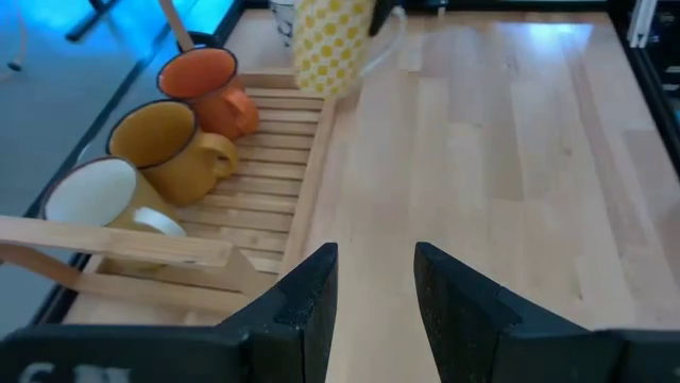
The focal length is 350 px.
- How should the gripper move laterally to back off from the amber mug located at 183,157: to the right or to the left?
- right
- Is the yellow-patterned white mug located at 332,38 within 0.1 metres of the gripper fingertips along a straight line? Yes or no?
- no
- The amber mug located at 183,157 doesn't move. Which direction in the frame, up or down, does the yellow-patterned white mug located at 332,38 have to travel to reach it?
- down
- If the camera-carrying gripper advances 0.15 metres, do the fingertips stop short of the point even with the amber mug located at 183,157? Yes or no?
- yes
